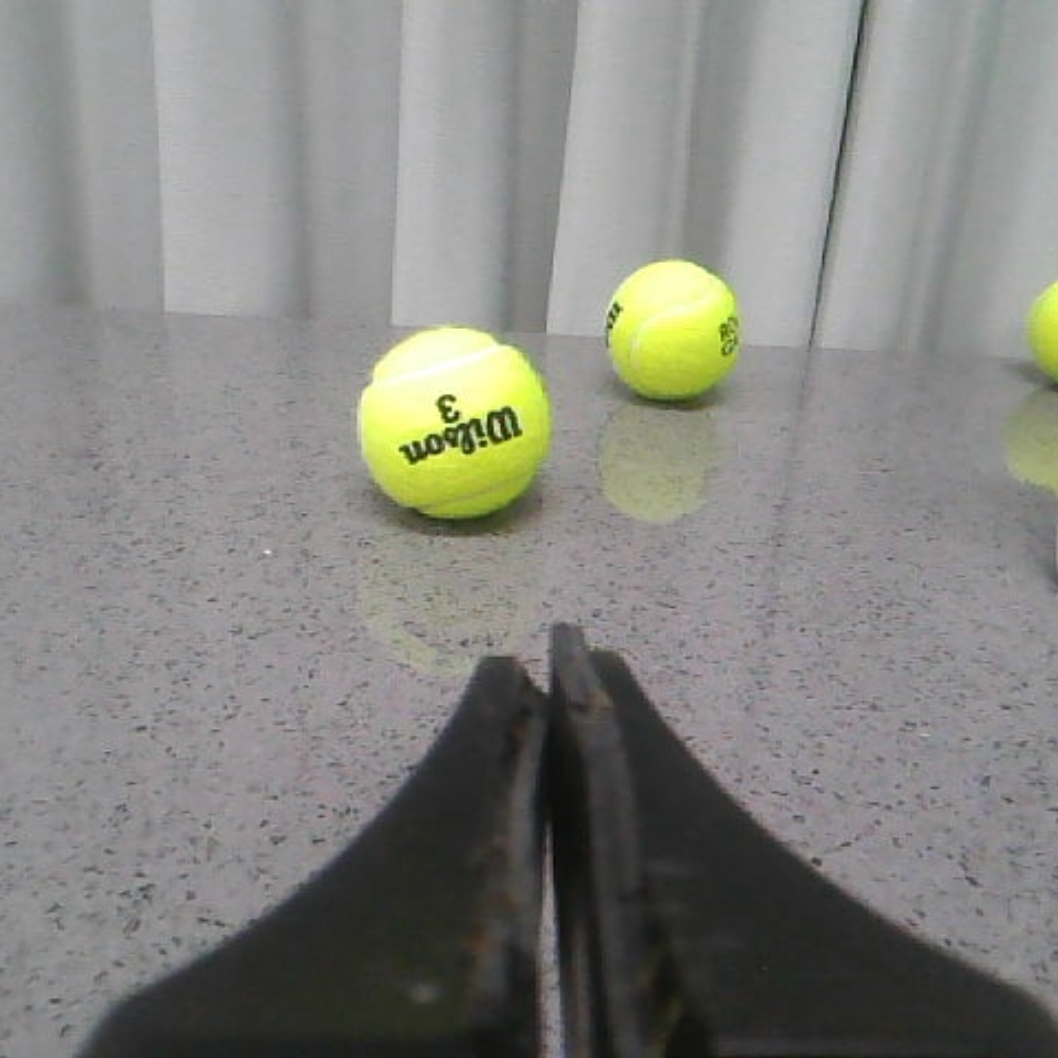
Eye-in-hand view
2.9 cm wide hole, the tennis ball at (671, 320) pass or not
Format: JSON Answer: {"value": false}
